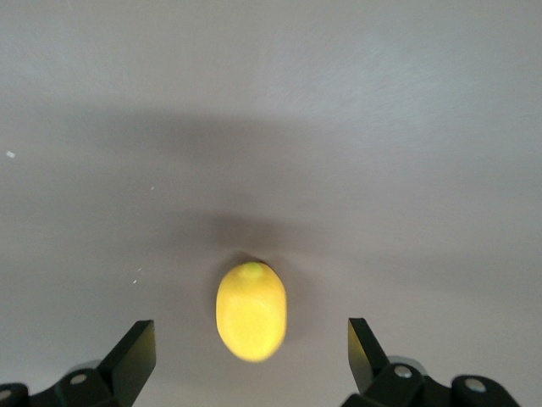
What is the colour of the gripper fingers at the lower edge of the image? Black
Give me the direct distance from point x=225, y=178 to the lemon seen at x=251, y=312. ~4.4 inches
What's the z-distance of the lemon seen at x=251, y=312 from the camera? ~10.2 inches
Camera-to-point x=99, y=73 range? ~10.3 inches
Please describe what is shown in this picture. A lemon rests on a plain, pale surface, with the two dark fingers of a gripper visible at the lower left and lower right.
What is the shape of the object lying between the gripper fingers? Oval
